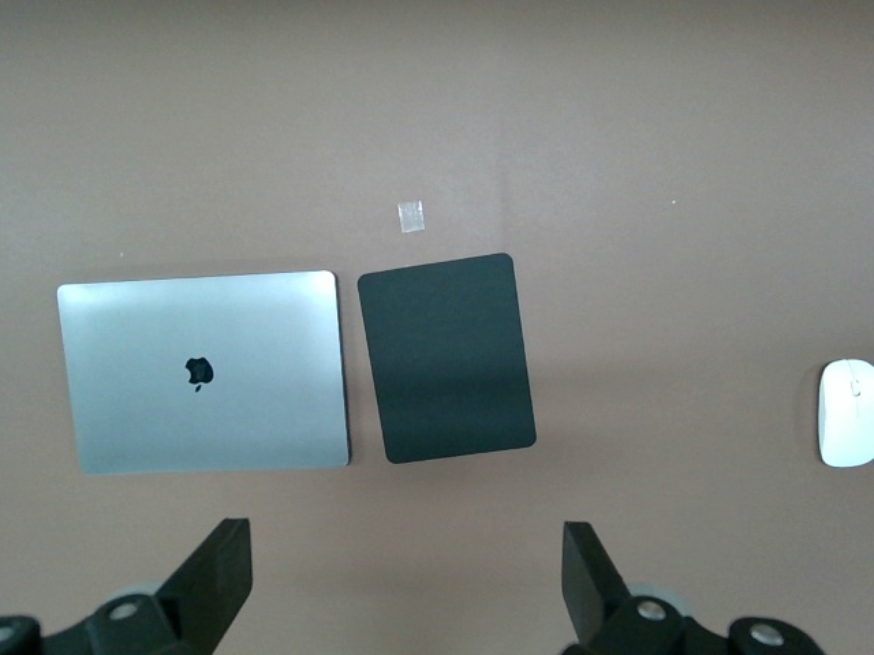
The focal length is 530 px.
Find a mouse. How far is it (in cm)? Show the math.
Position in the image: (846, 412)
Edges: (845, 359), (845, 467)
Span in pixels = 467 - 359 = 108 px
Physical span ≈ 11.5 cm
Distance = focal length × physical span / span in pixels = 530 × 11.5 / 108 = 56.4 cm
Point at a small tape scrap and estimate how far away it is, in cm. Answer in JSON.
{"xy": [410, 216], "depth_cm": 54.5}
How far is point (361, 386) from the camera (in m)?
0.569
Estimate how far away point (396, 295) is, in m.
0.554
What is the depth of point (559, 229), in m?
0.539
